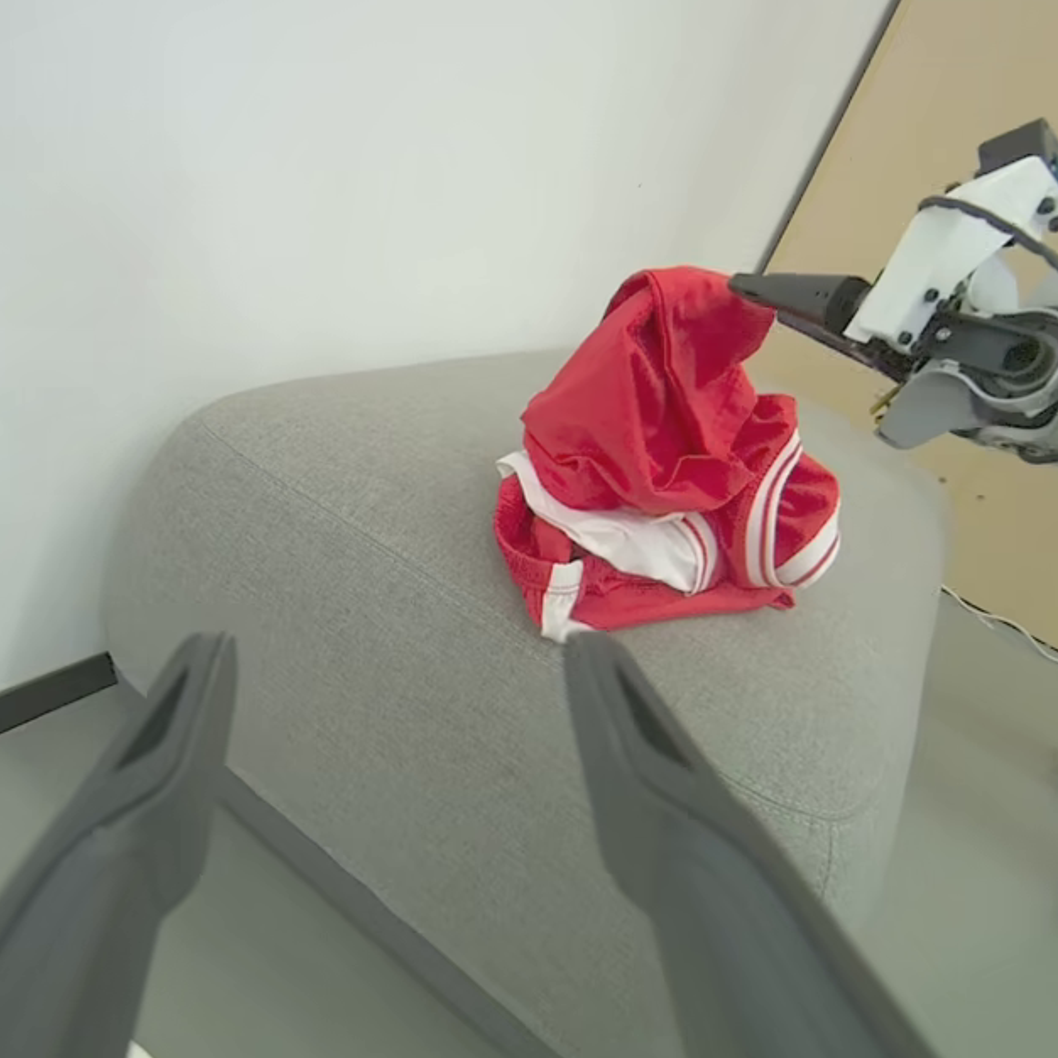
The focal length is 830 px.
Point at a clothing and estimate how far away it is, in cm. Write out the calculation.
Location: (668, 497)
Opposite edges: (632, 277), (682, 615)
Span in pixels = √((682 − 632)² + (615 − 277)²) = 342 px
Real span ≈ 19.4 cm
Distance from the camera = focal length × real span ÷ span in pixels = 830 × 19.4 ÷ 342 = 47.1 cm
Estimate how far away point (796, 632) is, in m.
0.506
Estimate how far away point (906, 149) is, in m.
1.450
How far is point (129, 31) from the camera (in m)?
0.463
